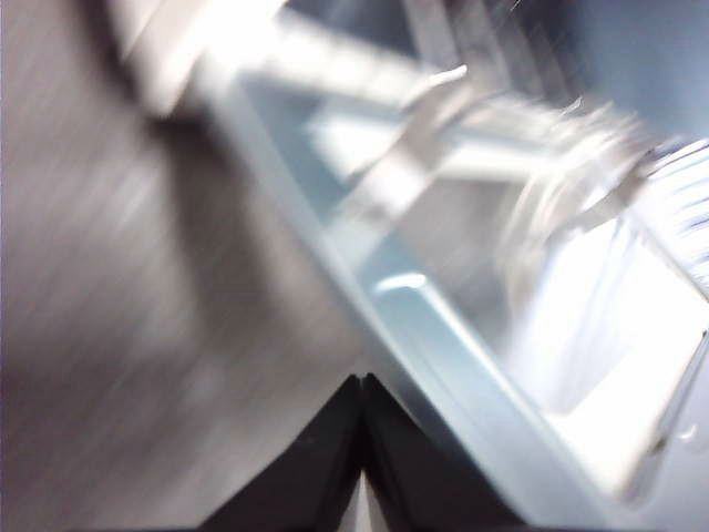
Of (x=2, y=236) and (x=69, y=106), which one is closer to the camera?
(x=2, y=236)

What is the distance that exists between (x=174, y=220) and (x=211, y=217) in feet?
0.05

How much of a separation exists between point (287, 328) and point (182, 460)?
5.9 cm

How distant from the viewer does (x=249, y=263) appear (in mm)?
186

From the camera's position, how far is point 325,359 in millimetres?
197

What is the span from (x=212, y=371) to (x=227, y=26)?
0.11m

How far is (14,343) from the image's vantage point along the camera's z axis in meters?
0.13

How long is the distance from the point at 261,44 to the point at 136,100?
4.7 cm

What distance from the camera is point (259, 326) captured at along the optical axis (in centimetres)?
18.0

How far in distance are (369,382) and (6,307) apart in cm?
9.3

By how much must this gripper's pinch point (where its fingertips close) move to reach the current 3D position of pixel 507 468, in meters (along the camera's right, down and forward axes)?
(0.041, 0.028, 0.022)

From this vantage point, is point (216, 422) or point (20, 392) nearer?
point (20, 392)

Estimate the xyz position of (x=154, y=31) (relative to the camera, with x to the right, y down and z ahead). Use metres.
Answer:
(-0.059, -0.066, 0.143)

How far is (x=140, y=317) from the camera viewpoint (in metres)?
0.15

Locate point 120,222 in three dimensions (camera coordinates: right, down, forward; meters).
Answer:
(-0.075, -0.014, 0.155)

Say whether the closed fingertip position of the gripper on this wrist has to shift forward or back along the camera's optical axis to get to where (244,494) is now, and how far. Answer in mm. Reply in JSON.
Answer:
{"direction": "back", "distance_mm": 48}

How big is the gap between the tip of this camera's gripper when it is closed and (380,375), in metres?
0.008

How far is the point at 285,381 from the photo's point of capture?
180 mm

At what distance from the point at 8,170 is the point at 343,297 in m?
0.10

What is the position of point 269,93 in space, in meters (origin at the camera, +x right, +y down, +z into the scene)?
(-0.031, -0.057, 0.167)

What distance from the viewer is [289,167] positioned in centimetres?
16.0

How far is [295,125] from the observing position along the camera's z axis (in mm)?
171

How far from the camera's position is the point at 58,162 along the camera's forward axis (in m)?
0.15

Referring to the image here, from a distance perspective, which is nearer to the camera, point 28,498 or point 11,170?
point 28,498

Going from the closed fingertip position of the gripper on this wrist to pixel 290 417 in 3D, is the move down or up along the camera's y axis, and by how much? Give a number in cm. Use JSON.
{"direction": "down", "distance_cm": 2.3}
